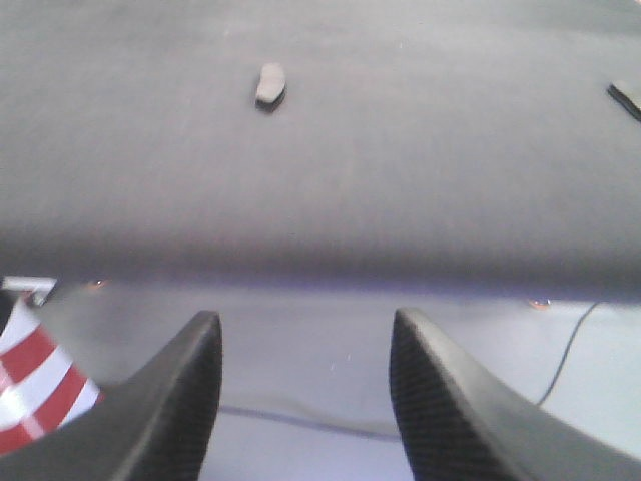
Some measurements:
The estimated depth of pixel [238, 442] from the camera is 1.18 m.
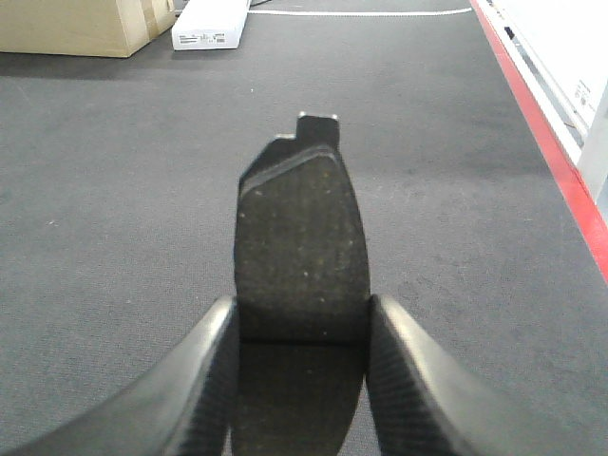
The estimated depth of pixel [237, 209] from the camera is 0.12 m.
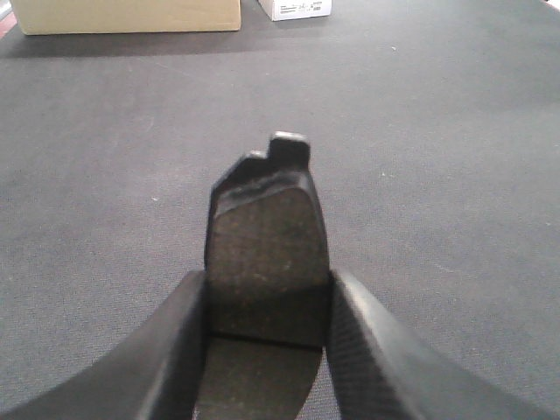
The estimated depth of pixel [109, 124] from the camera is 0.63 m.
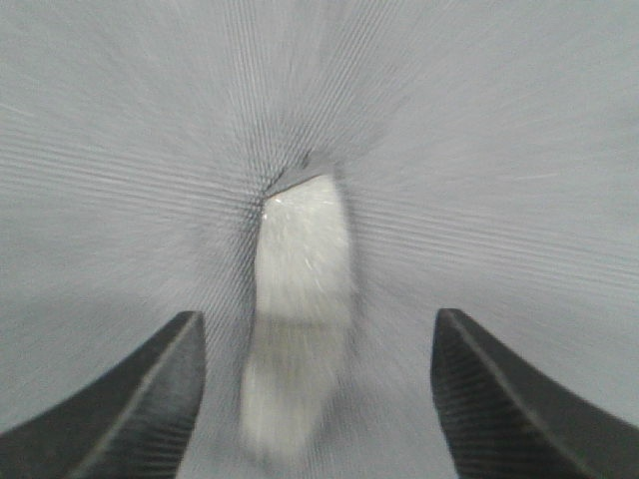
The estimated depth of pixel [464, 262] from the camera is 0.19 m.
